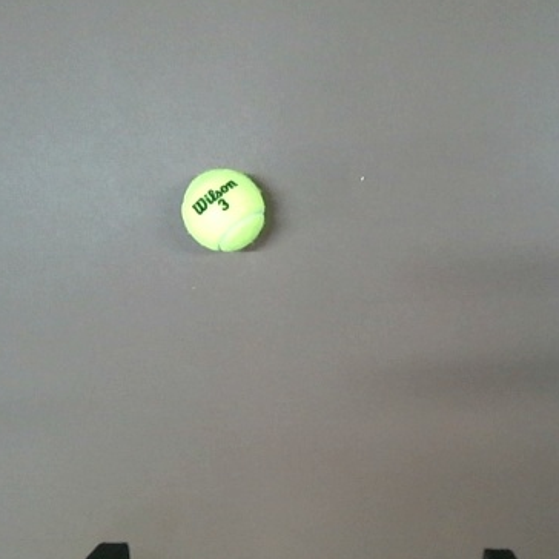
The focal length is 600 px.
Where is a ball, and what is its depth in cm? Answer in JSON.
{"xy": [224, 211], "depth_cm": 48.2}
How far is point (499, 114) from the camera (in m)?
0.519
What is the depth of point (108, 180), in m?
0.528
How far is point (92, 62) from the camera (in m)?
0.505
